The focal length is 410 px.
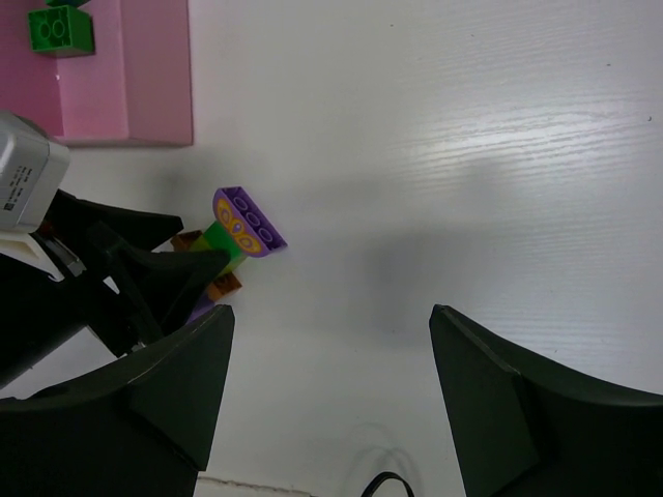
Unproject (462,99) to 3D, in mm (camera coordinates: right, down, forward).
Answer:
(82, -103, 270)

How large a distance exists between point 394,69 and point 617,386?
0.841 feet

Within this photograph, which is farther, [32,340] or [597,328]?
[597,328]

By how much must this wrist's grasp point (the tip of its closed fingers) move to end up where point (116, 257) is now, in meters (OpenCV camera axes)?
(-0.106, -0.020, 0.050)

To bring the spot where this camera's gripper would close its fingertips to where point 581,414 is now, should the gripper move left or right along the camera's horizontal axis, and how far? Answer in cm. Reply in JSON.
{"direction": "right", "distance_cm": 3.8}

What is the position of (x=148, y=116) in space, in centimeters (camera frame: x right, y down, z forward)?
(-13.7, -9.9, 29.1)

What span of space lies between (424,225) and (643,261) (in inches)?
5.49

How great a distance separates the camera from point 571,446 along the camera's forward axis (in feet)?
0.20

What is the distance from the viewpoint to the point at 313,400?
352 mm

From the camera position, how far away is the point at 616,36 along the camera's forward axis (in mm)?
238

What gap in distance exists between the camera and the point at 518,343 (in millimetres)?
288

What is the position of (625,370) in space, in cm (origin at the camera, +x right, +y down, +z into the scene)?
(19.1, 7.8, 27.0)

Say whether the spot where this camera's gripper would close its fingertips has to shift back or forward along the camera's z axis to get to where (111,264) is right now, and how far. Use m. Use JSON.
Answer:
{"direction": "forward", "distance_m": 0.049}

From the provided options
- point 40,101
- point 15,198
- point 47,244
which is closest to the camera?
point 15,198

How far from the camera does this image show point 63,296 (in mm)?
213

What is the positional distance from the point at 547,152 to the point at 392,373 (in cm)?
19.5

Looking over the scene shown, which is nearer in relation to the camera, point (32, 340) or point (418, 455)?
point (32, 340)

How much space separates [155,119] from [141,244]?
0.09 m

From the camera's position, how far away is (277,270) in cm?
33.9

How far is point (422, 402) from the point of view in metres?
0.32

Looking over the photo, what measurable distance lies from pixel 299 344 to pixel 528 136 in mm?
234

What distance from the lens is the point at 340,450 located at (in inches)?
13.88

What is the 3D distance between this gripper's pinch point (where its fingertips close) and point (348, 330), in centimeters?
18.5

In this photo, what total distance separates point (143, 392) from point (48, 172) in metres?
0.14

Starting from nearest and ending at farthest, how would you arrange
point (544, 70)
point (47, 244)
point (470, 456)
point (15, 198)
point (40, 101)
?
1. point (470, 456)
2. point (15, 198)
3. point (47, 244)
4. point (544, 70)
5. point (40, 101)

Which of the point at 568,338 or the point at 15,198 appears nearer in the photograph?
the point at 15,198

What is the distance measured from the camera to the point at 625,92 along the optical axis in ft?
0.79
